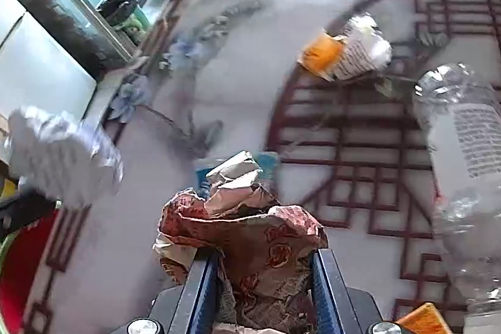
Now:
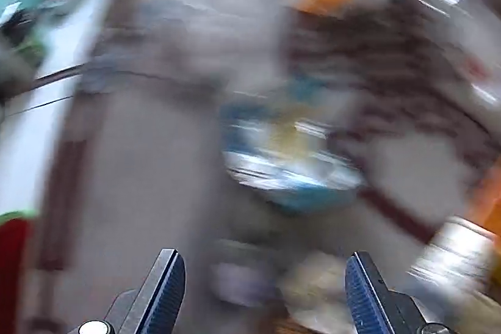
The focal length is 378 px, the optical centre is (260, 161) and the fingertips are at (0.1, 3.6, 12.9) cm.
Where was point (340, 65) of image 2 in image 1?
[323, 137]
